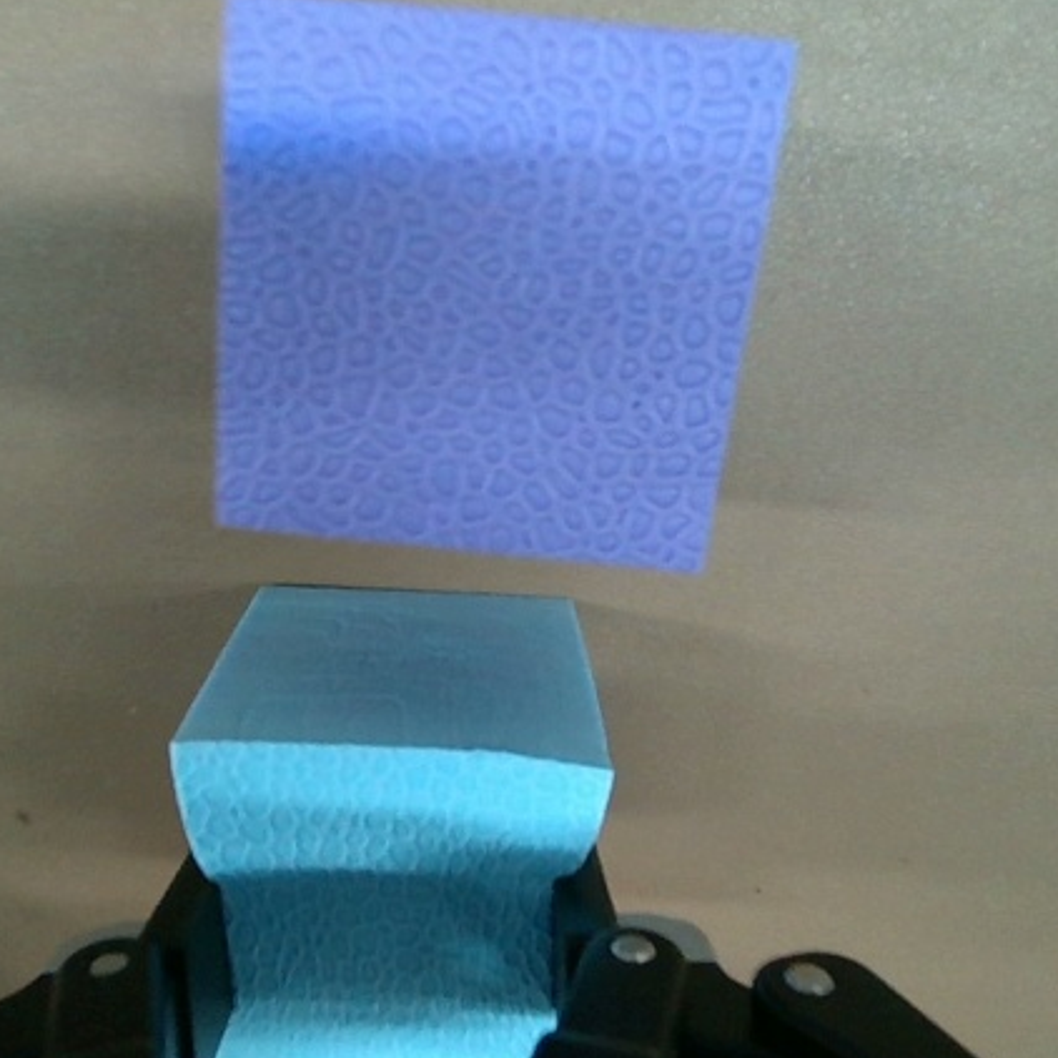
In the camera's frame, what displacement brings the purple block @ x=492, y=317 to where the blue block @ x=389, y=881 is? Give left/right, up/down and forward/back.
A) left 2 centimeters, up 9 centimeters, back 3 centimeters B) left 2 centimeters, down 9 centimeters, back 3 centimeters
B

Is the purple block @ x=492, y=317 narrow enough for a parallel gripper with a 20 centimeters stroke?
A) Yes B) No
A

